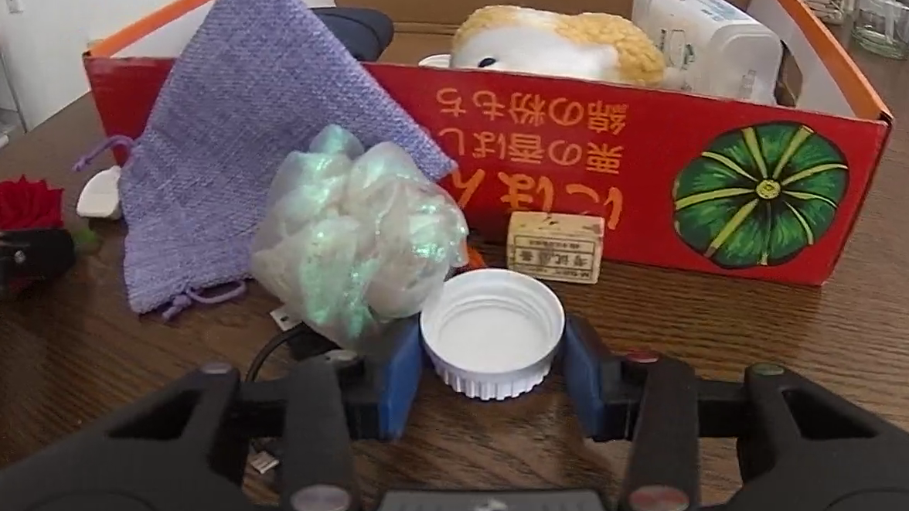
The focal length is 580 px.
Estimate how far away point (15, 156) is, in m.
0.29
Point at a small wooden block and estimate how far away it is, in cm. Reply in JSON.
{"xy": [556, 249], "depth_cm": 19.1}
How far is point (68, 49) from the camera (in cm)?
107.2
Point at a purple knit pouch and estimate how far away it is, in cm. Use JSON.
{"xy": [245, 133], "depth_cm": 19.3}
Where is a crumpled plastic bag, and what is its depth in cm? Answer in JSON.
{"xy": [361, 233], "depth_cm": 14.0}
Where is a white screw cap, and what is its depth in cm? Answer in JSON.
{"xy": [492, 334], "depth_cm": 13.3}
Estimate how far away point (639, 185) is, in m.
0.18
